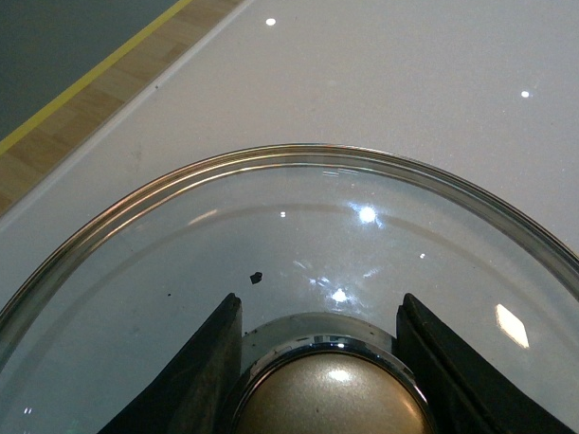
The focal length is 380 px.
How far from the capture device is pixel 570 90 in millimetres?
226

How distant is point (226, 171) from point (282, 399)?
0.13 m

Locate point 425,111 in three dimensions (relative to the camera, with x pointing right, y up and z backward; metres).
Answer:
(0.078, 0.061, -0.220)

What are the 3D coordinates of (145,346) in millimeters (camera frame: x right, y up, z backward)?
(-59, -53, -151)

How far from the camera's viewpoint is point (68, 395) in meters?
0.14

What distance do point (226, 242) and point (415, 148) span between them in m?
0.11

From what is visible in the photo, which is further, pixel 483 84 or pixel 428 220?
pixel 483 84

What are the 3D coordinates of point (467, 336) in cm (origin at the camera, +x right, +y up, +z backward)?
(7.0, -4.7, -14.8)

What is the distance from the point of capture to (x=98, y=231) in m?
0.15

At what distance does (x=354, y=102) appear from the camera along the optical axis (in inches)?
8.93

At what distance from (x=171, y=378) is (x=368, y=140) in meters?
0.17

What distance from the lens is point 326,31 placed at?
269 millimetres

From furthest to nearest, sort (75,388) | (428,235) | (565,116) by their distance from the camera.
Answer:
(565,116), (428,235), (75,388)

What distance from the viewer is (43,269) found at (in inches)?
5.57

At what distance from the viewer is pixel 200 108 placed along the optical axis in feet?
0.75

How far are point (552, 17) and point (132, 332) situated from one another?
1.080 ft

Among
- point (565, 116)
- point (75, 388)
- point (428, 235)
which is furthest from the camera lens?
point (565, 116)

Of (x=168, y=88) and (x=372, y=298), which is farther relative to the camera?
(x=168, y=88)

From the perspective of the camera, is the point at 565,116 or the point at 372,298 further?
the point at 565,116

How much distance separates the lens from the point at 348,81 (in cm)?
23.8

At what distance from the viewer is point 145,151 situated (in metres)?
0.21

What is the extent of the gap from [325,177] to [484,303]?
0.09 meters

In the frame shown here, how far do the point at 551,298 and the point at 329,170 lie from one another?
108mm
